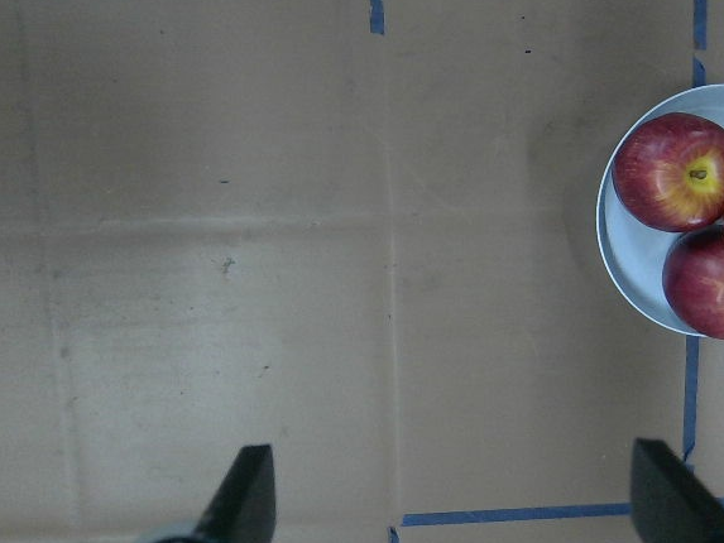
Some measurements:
**how do i move the hand so it points straight at the apple at (679, 162), left/right and up/down**
15.7 cm to the right, then 8.9 cm up

**Could you estimate how far the apple at (679, 162) is from the camera?**
roughly 36.7 cm

